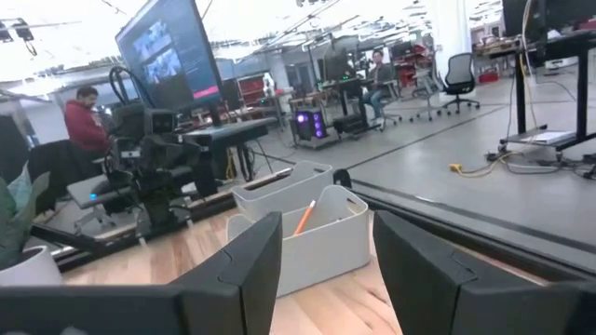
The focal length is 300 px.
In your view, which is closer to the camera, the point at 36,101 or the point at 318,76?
the point at 36,101

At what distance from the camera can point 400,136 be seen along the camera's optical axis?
4.67m

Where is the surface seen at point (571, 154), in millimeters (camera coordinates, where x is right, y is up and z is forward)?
(2433, 135, 2690)

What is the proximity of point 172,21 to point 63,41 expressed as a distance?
14.592ft

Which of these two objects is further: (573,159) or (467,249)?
(573,159)

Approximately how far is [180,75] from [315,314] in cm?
107.2

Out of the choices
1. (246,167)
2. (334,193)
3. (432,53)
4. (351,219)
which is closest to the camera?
(351,219)

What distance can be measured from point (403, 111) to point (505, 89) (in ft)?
6.22

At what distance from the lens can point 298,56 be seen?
17.961 feet

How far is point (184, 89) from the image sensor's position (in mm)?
1165

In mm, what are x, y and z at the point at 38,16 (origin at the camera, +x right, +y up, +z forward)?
(-3537, 2071, 4076)

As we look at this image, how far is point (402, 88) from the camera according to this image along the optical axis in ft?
18.11

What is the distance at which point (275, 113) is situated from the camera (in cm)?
545.2

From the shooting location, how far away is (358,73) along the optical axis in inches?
202.93

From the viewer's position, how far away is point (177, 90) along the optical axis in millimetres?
1198

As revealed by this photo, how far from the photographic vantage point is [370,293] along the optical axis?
36.7cm

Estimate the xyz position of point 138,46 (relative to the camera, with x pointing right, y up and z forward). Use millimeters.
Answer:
(-676, 515, 1259)

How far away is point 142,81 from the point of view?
133.9cm

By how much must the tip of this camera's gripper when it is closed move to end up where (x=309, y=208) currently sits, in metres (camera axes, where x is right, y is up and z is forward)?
(0.006, -0.048, 0.394)

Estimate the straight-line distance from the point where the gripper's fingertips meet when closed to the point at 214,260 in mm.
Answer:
50

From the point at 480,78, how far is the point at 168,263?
6.73 meters

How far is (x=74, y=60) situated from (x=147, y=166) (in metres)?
5.06

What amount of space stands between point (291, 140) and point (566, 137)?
12.864ft

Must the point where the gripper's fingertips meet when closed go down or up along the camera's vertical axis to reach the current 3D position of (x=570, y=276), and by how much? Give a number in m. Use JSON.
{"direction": "down", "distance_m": 0.091}

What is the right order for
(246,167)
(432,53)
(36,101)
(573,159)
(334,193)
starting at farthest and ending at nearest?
(432,53) → (36,101) → (573,159) → (246,167) → (334,193)

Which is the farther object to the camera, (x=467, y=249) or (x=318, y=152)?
(x=318, y=152)

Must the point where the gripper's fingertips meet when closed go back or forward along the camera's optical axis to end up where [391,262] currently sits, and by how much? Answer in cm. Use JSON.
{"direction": "back", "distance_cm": 1.9}
